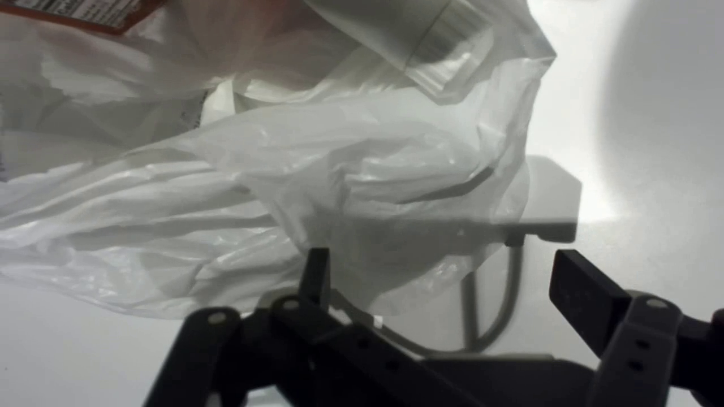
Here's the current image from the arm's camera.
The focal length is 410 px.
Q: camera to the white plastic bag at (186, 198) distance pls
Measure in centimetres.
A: 16.2
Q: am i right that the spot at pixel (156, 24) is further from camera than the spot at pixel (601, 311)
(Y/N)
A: Y.
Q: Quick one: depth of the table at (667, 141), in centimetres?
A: 17.4
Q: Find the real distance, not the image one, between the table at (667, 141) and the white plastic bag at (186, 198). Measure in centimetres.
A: 19.8
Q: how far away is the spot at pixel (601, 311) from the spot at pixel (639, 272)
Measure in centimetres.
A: 8.3
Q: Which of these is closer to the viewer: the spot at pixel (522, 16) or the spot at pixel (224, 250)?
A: spot at pixel (522, 16)
